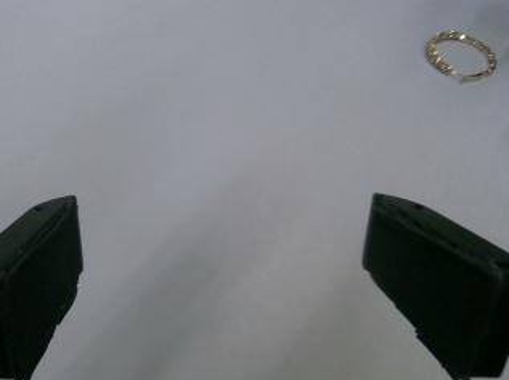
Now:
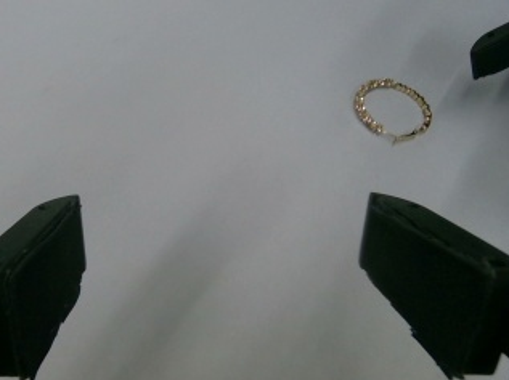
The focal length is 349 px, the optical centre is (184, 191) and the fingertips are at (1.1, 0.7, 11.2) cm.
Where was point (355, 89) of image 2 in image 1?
[427, 38]
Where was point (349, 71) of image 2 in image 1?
[420, 24]
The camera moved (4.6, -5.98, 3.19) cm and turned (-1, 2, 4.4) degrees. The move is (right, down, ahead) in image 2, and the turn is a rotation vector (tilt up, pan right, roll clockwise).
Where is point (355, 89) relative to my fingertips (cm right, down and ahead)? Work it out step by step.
Same point in image 1: (427, 38)
Lens distortion: small
Without the rotation = (427, 38) rotated by (1, -2, -4.4) degrees = (399, 17)
Disparity in y = 17 - 89 = -72 px
Pixels from centre = 17 - 191 = -174 px
Depth = (focal length * move down - pixels from centre * move ahead) / disparity = (349 * (-5.98) - (-174) * 3.19) / (-72) = (-2087.02 - (-555.06)) / (-72) = -1531.96 / (-72) = 21.3 cm
Right of the camera ~ 10.6 cm
Down from the camera ~ -6.4 cm
From the fingertips = (right, down, depth) - fingertips = (10.6, -6.4, 21.3) - (1.1, 0.7, 11.2) = (9.5, -7.1, 10.1) cm
Between the fingers? no
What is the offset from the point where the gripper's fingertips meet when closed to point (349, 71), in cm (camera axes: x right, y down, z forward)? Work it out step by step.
Same point in image 1: (420, 24)
Lens distortion: small
Without the rotation = (420, 24) rotated by (1, -2, -4.4) degrees = (391, 3)
Disparity in y = 3 - 71 = -68 px
Pixels from centre = 3 - 191 = -188 px
Depth = (focal length * move down - pixels from centre * move ahead) / disparity = (349 * (-5.98) - (-188) * 3.19) / (-68) = (-2087.02 - (-599.72)) / (-68) = -1487.3 / (-68) = 21.9 cm
Right of the camera = (x - centre x) * depth / focal length = (349 - 184) * 21.9 / 349 = 10.4 cm
Down from the camera = (y - centre y) * depth / focal length = (71 - 191) * 21.9 / 349 = -7.5 cm
From the fingertips = (right, down, depth) - fingertips = (10.4, -7.5, 21.9) - (1.1, 0.7, 11.2) = (9.3, -8.2, 10.7) cm
Between the fingers? no
